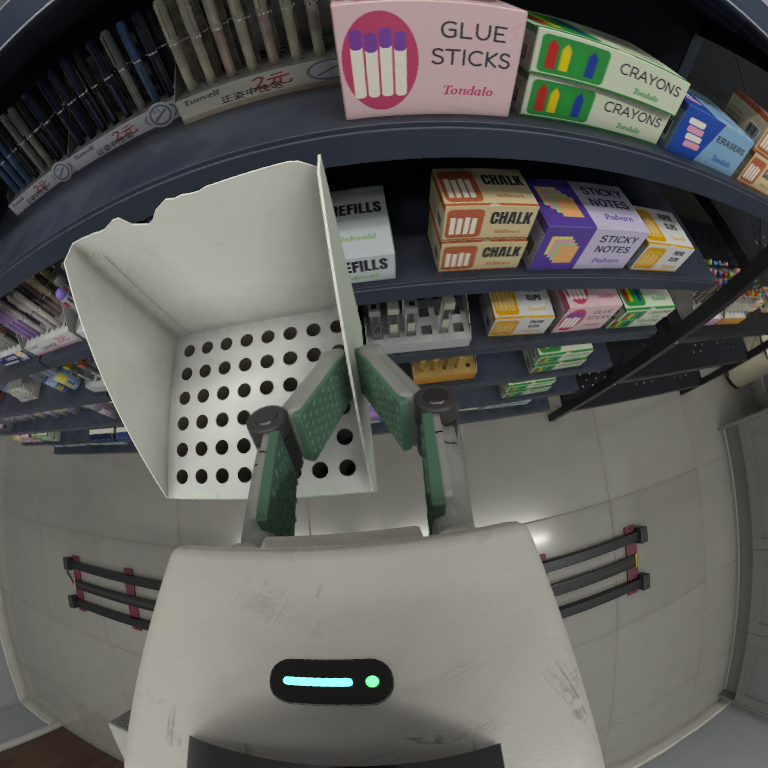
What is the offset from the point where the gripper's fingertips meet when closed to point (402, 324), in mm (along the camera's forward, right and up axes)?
(389, 44, 94)

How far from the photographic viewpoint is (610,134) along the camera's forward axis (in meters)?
0.19

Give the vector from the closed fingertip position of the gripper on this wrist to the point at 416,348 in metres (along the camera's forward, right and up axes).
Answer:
(0.396, 0.067, 0.056)

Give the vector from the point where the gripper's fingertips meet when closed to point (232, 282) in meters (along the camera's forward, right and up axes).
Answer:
(0.003, -0.066, 0.051)

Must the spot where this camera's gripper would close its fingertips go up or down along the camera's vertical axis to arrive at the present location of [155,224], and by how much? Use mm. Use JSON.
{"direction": "up", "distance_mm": 66}

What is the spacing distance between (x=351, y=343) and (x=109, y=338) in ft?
0.42

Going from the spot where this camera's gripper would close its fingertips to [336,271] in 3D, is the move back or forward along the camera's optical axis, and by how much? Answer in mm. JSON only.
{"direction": "back", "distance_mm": 39}

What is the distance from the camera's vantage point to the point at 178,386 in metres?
0.19

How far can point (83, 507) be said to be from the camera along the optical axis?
1195 millimetres

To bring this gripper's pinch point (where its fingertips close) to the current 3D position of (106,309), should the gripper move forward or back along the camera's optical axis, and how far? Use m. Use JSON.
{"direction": "back", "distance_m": 0.027}

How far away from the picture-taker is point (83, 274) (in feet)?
0.37

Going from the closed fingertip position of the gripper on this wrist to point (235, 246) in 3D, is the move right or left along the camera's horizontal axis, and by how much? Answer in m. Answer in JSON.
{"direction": "left", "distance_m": 0.054}

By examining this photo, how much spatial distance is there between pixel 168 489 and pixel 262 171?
0.18 metres

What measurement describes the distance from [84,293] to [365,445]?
0.16 metres

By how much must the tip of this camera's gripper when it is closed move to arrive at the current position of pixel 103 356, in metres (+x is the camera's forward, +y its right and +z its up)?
(-0.029, -0.126, 0.011)

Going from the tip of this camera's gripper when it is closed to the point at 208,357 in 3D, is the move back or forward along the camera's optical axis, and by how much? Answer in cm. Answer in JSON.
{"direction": "forward", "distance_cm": 3.8}

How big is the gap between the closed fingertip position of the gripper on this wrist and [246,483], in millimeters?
85

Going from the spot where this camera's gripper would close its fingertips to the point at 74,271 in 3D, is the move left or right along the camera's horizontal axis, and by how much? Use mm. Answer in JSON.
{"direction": "left", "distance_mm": 131}

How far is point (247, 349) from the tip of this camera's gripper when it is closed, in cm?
8.1

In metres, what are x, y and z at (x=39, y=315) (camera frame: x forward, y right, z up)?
(0.316, -0.522, 0.104)
